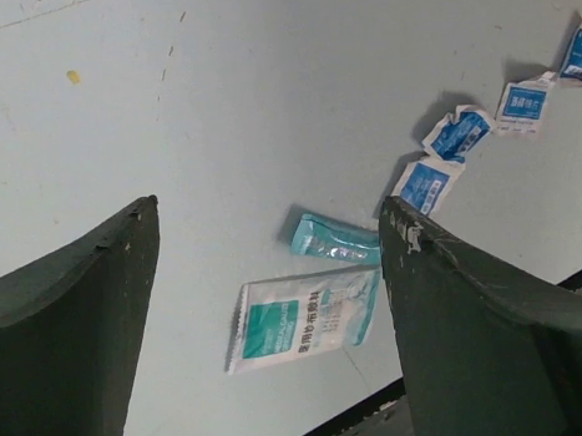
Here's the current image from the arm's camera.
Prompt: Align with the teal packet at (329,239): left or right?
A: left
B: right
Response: B

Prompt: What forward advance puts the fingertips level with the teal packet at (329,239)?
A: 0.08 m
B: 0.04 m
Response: A

